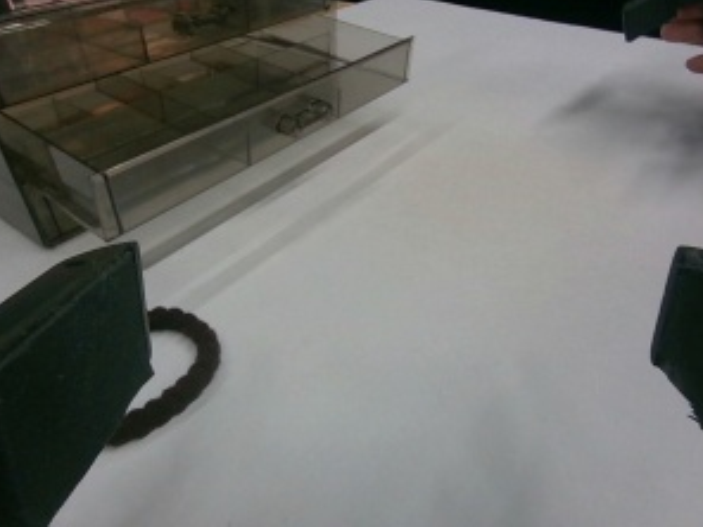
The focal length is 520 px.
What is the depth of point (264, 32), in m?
0.317
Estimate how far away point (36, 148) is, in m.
0.218
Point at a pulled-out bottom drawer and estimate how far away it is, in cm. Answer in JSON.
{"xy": [122, 143], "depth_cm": 26.6}
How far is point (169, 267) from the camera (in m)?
0.248
